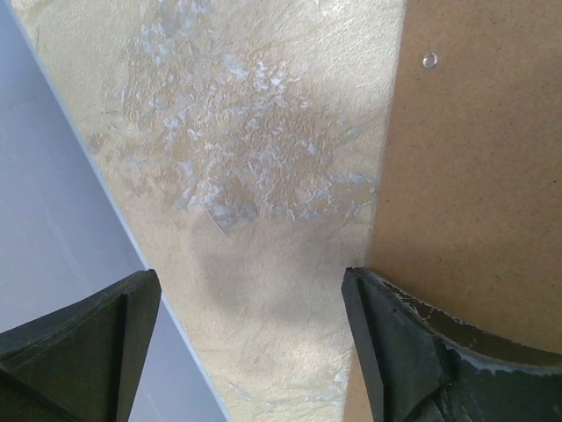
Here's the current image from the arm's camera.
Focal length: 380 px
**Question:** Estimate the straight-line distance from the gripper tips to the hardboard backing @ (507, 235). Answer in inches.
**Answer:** 3.6 in.

